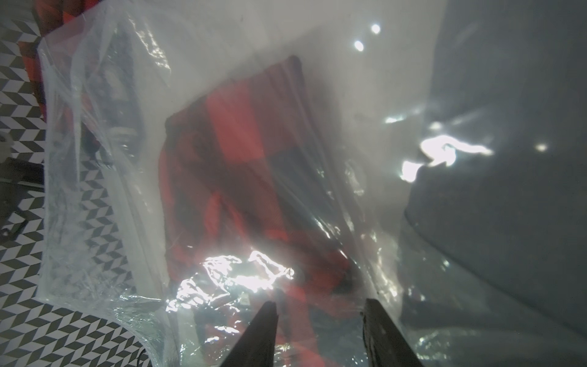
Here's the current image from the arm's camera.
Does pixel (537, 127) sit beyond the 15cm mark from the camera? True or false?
false
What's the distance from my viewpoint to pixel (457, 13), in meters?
0.068m
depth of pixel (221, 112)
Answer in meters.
0.117m
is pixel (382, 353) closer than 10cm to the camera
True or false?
true
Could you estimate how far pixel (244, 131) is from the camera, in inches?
4.4in
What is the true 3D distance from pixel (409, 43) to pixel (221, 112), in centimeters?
9.5cm
